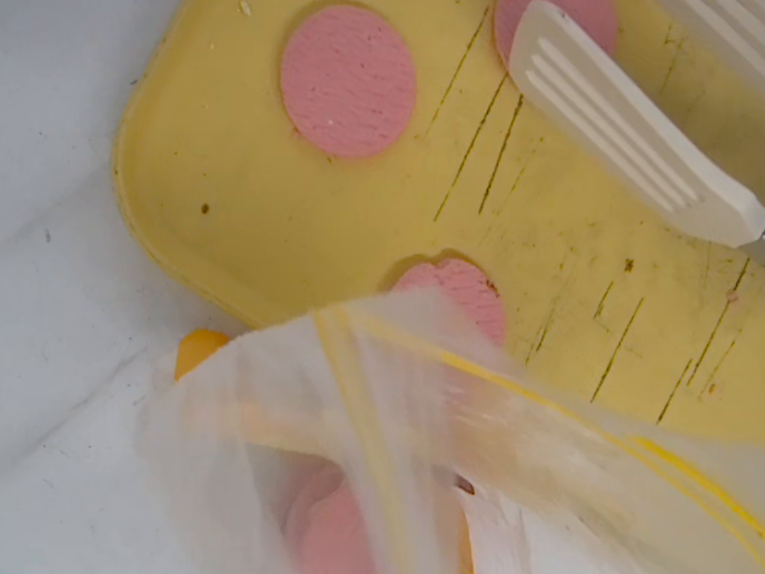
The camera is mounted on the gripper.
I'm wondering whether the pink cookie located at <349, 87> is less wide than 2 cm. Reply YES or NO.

NO

